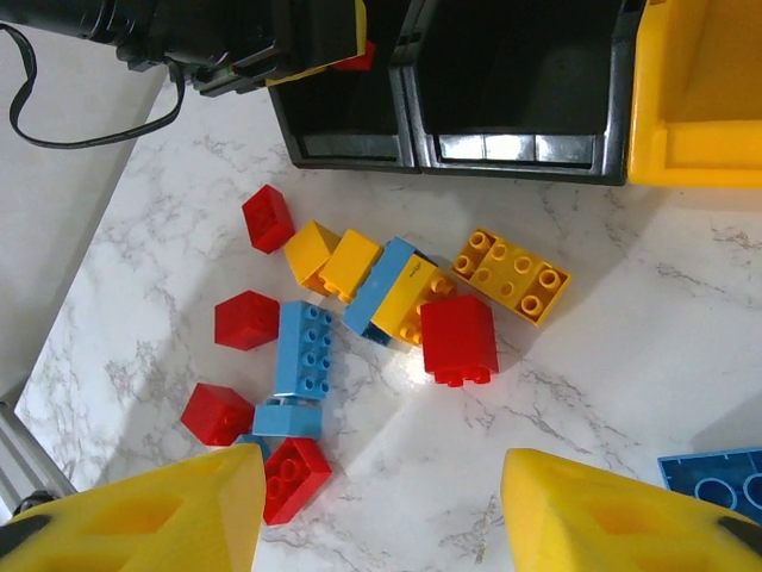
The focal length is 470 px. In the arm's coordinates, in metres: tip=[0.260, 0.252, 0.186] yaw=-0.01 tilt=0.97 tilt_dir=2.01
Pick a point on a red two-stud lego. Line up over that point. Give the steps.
Red two-stud lego: at (456, 324)
Going straight down, the gripper lands at: (573, 482)
Offset right in the image ≈ -0.042 m
Offset up in the image ≈ 0.079 m
Image right, in the arm's axes = (cos(yaw), sin(yaw)) = (cos(-0.01), sin(-0.01)) = (1.000, -0.010)
Image up, in the arm's axes = (-sin(yaw), cos(yaw)) = (0.010, 1.000)
Move = offset right × image right + offset up × image up = -0.042 × (1.000, -0.010) + 0.079 × (0.010, 1.000) = (-0.041, 0.079) m
Target = tip + move = (0.260, 0.252) + (-0.041, 0.079) = (0.219, 0.331) m
Length of the move = √((-0.041)² + 0.079²) = 0.089 m
Lined up already (within 0.02 m)? 0.089 ≥ 0.02, so no
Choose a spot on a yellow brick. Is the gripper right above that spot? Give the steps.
Yellow brick: at (355, 255)
Going straight down, the gripper lands at: (573, 482)
Offset right in the image ≈ -0.107 m
Offset up in the image ≈ 0.137 m
Image right, in the arm's axes = (cos(yaw), sin(yaw)) = (cos(-0.01), sin(-0.01)) = (1.000, -0.010)
Image up, in the arm's axes = (-sin(yaw), cos(yaw)) = (0.010, 1.000)
Move = offset right × image right + offset up × image up = -0.107 × (1.000, -0.010) + 0.137 × (0.010, 1.000) = (-0.106, 0.138) m
Target = tip + move = (0.260, 0.252) + (-0.106, 0.138) = (0.154, 0.390) m
Length of the move = √((-0.106)² + 0.138²) = 0.174 m
Lined up (within 0.02 m)? 0.174 ≥ 0.02, so no
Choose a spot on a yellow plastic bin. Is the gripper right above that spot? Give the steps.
Yellow plastic bin: at (697, 101)
Going straight down, the gripper lands at: (573, 482)
Offset right in the image ≈ 0.092 m
Offset up in the image ≈ 0.184 m
Image right, in the arm's axes = (cos(yaw), sin(yaw)) = (cos(-0.01), sin(-0.01)) = (1.000, -0.010)
Image up, in the arm's axes = (-sin(yaw), cos(yaw)) = (0.010, 1.000)
Move = offset right × image right + offset up × image up = 0.092 × (1.000, -0.010) + 0.184 × (0.010, 1.000) = (0.094, 0.183) m
Target = tip + move = (0.260, 0.252) + (0.094, 0.183) = (0.354, 0.435) m
Length of the move = √(0.094² + 0.183²) = 0.206 m
Lined up (within 0.02 m)? 0.206 ≥ 0.02, so no
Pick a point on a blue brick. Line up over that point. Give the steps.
Blue brick: at (303, 364)
Going straight down, the gripper lands at: (573, 482)
Offset right in the image ≈ -0.152 m
Offset up in the image ≈ 0.072 m
Image right, in the arm's axes = (cos(yaw), sin(yaw)) = (cos(-0.01), sin(-0.01)) = (1.000, -0.010)
Image up, in the arm's axes = (-sin(yaw), cos(yaw)) = (0.010, 1.000)
Move = offset right × image right + offset up × image up = -0.152 × (1.000, -0.010) + 0.072 × (0.010, 1.000) = (-0.151, 0.074) m
Target = tip + move = (0.260, 0.252) + (-0.151, 0.074) = (0.109, 0.326) m
Length of the move = √((-0.151)² + 0.074²) = 0.168 m
Lined up already (within 0.02 m)? 0.168 ≥ 0.02, so no
